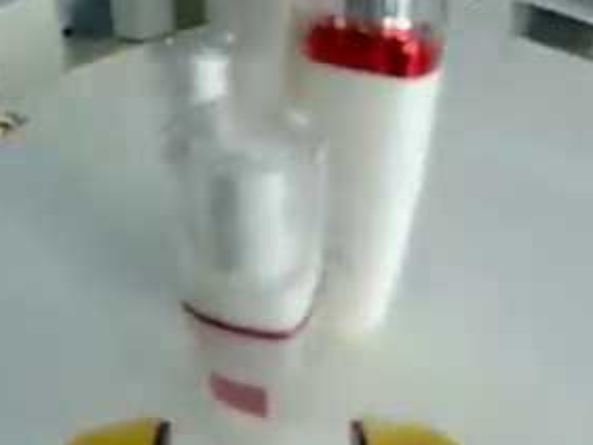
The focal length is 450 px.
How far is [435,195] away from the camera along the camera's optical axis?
30.2cm

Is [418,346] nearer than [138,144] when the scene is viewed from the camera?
Yes

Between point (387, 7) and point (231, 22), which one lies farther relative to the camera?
point (231, 22)

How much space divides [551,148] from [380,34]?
36.3 centimetres

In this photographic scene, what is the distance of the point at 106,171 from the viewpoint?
310mm

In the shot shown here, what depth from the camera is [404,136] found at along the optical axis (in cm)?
12.4

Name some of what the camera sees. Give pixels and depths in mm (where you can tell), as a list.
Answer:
- small clear bottle (199, 89)
- red collar (374, 49): 114 mm
- clear cap (245, 275)

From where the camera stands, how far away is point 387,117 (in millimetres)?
122

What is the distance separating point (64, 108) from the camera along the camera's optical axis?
1.355 ft

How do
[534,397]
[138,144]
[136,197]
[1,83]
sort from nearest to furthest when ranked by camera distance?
1. [534,397]
2. [136,197]
3. [138,144]
4. [1,83]

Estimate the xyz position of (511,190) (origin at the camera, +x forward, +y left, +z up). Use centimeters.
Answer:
(31.4, -16.7, 2.5)

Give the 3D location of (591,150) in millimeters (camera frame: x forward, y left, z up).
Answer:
(399, -323, 78)

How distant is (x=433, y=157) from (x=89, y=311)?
28.1 cm

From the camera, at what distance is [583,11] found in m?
2.294

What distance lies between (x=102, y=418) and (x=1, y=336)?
77mm

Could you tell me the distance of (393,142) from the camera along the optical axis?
0.126 metres

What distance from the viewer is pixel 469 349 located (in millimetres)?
193

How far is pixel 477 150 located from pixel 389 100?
0.931 feet
